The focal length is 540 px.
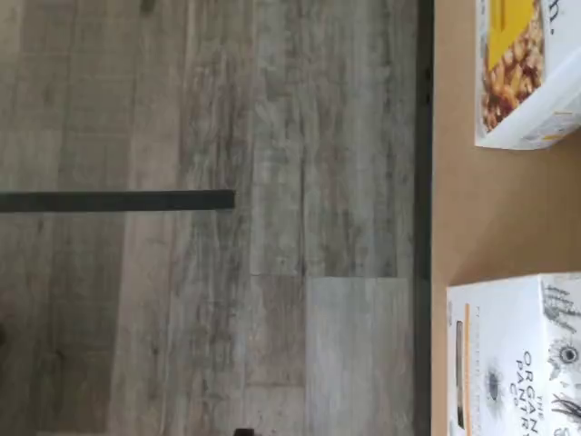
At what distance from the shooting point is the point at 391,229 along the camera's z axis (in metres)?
0.505

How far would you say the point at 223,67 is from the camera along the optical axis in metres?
0.533

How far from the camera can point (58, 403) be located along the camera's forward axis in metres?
0.489

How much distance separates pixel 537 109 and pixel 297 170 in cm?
22.8

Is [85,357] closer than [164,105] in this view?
Yes

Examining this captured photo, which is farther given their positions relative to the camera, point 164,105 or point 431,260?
point 164,105

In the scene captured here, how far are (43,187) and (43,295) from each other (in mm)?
101

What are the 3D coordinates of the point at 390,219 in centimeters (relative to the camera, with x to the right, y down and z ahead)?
(8.6, -0.8, 50.7)

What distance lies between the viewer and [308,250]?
504mm

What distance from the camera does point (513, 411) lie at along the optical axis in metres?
0.274

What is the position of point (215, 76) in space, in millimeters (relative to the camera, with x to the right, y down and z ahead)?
(-80, -146, 532)

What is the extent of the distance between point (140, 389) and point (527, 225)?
355 millimetres

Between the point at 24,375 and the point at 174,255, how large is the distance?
0.556ft

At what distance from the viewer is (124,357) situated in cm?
49.4

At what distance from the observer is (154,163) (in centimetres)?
52.1

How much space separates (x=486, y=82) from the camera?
409 millimetres

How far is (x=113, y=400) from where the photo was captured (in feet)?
1.600

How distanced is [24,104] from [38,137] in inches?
1.50

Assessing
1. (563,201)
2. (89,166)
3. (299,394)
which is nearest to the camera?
(563,201)

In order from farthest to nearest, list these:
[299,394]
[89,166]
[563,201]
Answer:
1. [89,166]
2. [299,394]
3. [563,201]

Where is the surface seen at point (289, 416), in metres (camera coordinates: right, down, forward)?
(-0.008, 0.165, 0.482)

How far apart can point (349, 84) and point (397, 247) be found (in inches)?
6.44

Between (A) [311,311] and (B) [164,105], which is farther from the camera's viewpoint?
(B) [164,105]
